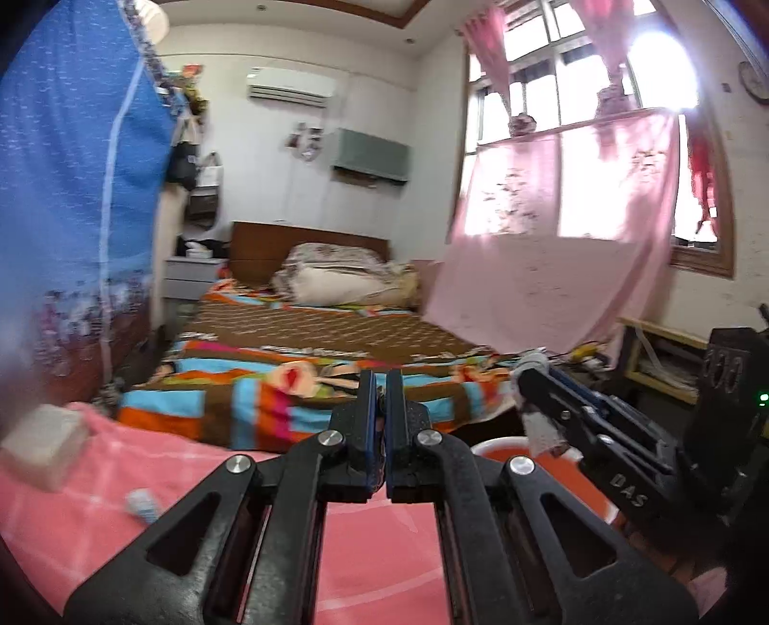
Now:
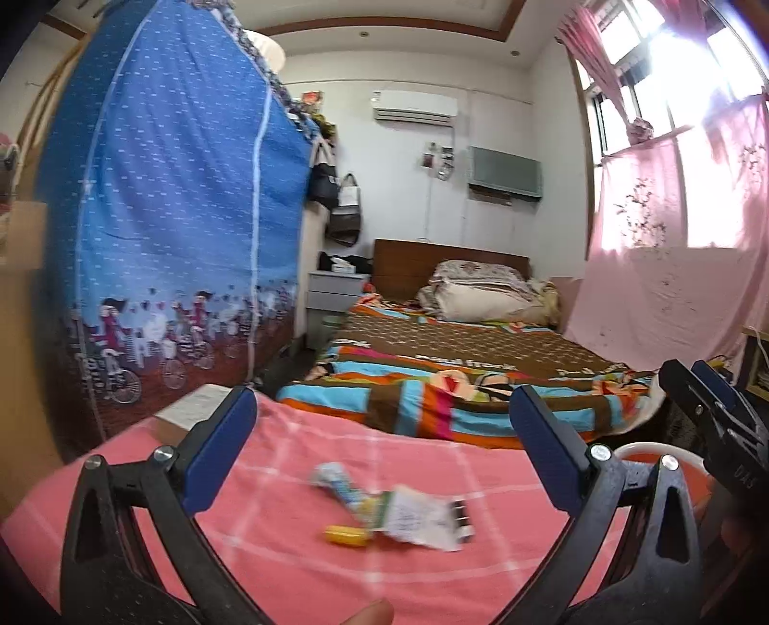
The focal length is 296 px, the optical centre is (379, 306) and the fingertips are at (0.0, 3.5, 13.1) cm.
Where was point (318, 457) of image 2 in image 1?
[136, 481]
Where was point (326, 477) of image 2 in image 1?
[135, 507]
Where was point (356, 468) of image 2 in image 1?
[169, 491]
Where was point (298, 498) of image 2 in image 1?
[118, 528]
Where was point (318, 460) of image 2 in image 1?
[134, 485]
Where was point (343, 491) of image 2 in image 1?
[151, 521]
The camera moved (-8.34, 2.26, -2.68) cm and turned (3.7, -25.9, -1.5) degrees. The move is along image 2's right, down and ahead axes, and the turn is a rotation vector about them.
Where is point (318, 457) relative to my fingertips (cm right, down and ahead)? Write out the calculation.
Same point in image 1: (136, 481)
Lens distortion: too large to triangulate
Estimated depth: about 28.7 cm
Right of the camera: about -6.5 cm
Down from the camera: about 16.4 cm
Offset = (right, down, depth) - fingertips = (-6.5, 16.4, 28.7) - (0.0, 3.5, 13.1) = (-6.5, 12.9, 15.6) cm
Between the fingers? no
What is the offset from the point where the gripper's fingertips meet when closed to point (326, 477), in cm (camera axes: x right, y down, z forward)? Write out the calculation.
Same point in image 1: (135, 507)
Lens distortion: too large to triangulate
Estimated depth: about 23.4 cm
Right of the camera: about -4.8 cm
Down from the camera: about 15.5 cm
Offset = (right, down, depth) - fingertips = (-4.8, 15.5, 23.4) - (0.0, 3.5, 13.1) = (-4.8, 12.0, 10.3) cm
Between the fingers? no
